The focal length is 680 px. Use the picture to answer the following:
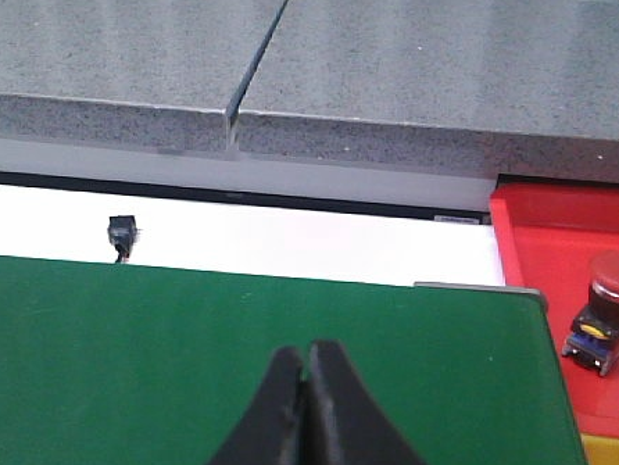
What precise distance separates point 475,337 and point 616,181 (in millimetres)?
241

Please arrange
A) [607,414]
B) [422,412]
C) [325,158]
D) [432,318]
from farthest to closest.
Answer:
[325,158] > [607,414] > [432,318] > [422,412]

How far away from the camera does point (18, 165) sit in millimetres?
608

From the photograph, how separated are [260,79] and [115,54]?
0.141 metres

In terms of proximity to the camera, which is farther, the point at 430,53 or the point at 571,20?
the point at 571,20

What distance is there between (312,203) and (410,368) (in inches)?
10.28

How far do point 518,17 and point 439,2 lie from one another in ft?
0.298

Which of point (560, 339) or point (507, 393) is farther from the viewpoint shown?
point (560, 339)

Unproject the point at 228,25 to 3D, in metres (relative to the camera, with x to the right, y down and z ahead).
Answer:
(-0.083, -0.212, 0.693)

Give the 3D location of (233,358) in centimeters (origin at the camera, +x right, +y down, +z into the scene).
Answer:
(-4.0, 6.7, 36.5)

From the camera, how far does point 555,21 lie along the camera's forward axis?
73.6cm

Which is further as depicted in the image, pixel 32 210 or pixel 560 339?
pixel 32 210

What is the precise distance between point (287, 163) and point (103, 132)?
0.155 m

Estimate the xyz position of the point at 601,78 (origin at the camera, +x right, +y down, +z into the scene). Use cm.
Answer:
(26.2, -13.8, 61.6)

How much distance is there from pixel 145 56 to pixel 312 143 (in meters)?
0.190

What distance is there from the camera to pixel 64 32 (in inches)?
26.06

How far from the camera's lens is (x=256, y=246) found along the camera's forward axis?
0.556 metres

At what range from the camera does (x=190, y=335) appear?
0.378 m

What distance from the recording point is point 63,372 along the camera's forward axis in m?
0.354

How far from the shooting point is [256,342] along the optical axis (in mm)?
375

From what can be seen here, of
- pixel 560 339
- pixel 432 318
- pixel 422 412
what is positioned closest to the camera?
pixel 422 412

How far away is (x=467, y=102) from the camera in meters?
0.566

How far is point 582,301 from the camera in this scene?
512mm
